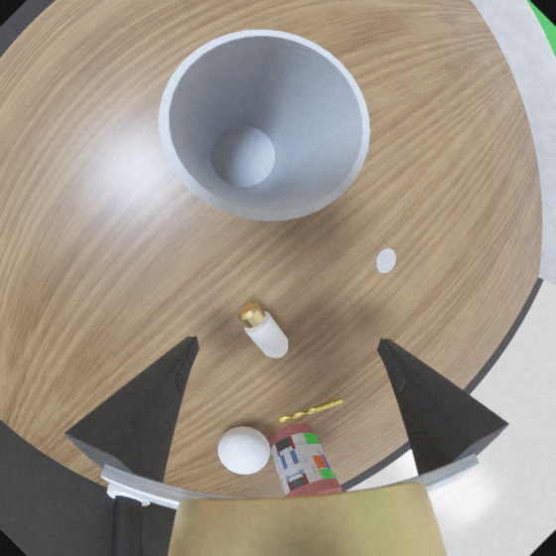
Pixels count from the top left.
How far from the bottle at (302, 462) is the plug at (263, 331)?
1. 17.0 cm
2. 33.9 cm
1

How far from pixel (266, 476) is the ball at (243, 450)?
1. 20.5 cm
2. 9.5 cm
1

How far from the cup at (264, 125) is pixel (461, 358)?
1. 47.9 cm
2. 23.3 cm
1

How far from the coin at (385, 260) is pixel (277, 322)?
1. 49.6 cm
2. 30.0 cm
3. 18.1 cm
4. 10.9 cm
4

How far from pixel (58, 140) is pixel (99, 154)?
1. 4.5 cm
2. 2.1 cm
1

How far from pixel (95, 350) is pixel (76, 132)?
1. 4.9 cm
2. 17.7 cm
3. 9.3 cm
2

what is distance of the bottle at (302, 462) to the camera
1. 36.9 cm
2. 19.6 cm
2

